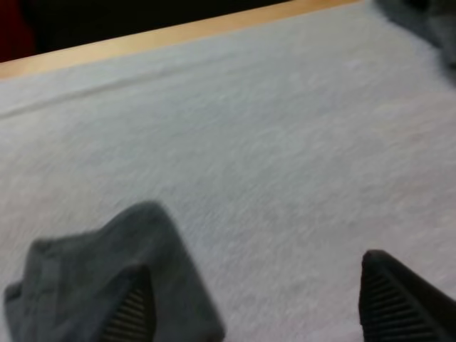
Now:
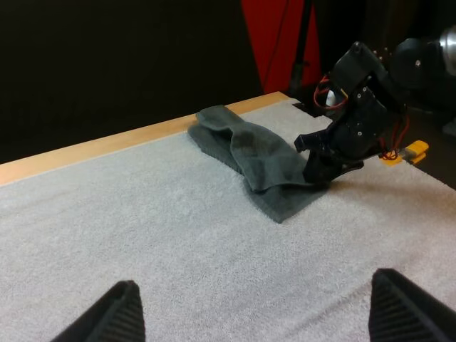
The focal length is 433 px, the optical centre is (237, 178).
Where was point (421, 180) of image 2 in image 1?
out of view
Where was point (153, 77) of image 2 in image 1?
out of view
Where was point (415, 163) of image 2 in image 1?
out of view
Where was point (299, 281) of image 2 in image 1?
out of view
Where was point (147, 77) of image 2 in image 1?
out of view
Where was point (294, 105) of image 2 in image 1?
out of view
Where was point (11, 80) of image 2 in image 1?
out of view
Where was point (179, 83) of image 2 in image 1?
out of view
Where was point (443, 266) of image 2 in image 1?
out of view
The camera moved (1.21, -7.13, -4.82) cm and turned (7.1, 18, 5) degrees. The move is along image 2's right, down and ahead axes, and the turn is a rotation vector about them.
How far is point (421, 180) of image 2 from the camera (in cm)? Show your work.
In image 1: out of view, so can't triangulate
Estimated depth ≈ 76.3 cm
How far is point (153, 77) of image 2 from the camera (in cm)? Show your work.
In image 1: out of view, so can't triangulate
Estimated depth ≈ 127.0 cm
